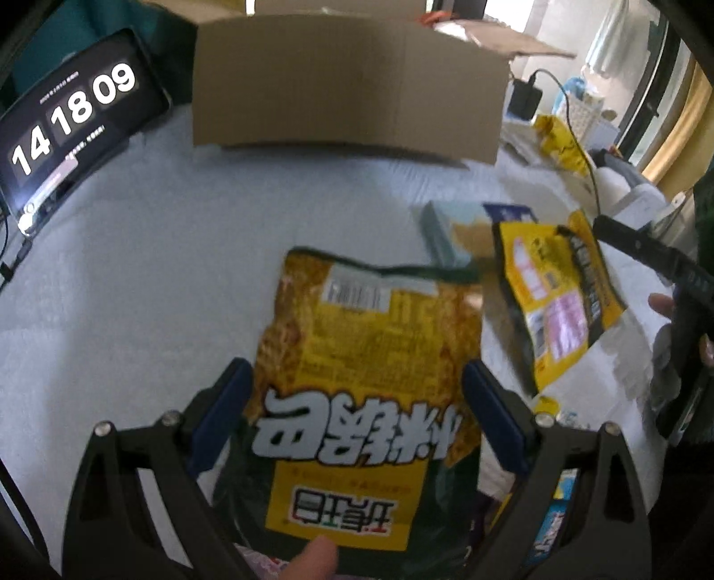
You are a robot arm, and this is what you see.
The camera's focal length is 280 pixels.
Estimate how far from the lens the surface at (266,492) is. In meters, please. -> Roughly 0.086 meters.
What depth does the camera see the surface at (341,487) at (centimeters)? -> 8.9 centimeters from the camera.
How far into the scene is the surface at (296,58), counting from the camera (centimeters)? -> Estimated at 14.0 centimeters.
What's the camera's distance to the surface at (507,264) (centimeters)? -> Somewhere near 14.7 centimeters.
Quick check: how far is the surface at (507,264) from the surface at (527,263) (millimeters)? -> My estimate is 20 millimeters.
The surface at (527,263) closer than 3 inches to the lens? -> no
